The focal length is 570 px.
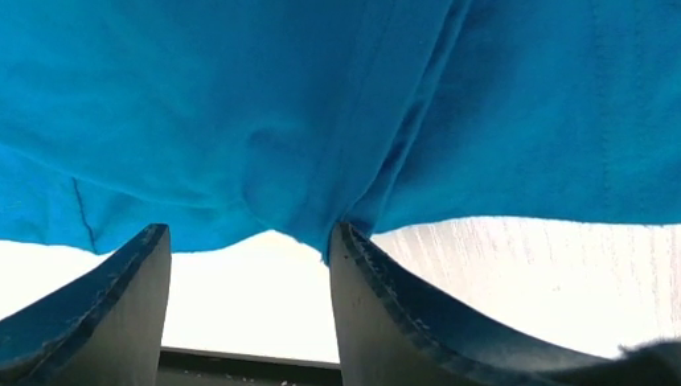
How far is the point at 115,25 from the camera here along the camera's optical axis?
0.415 ft

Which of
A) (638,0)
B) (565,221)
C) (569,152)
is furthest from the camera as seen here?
(565,221)

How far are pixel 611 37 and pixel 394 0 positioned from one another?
0.041 metres

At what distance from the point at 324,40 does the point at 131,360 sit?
7.3 cm

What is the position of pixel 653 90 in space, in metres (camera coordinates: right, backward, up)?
(0.061, -0.121, 0.020)

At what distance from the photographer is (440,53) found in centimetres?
11.8

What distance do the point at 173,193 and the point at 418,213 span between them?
0.223ft

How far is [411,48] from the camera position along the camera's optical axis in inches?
4.61

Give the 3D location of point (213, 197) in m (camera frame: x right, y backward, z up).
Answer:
(-0.036, -0.158, -0.001)

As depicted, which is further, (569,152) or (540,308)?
(540,308)

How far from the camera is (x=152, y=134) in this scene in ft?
0.480

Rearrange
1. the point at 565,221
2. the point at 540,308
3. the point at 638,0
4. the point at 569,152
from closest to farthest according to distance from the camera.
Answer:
the point at 638,0, the point at 569,152, the point at 565,221, the point at 540,308

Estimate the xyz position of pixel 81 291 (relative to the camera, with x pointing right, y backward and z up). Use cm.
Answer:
(-4.4, -9.2, -1.7)

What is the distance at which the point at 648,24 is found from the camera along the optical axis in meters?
0.113

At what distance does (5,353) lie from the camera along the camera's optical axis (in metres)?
0.062

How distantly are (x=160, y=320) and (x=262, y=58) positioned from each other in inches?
2.46

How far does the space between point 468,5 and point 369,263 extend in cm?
5.3

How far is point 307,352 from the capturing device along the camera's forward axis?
233 mm

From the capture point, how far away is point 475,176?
14.1cm

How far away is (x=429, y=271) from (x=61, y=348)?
0.130 metres

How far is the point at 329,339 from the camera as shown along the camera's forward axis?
222 millimetres

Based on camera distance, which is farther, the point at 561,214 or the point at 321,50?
the point at 561,214

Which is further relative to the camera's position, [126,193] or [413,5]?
[126,193]
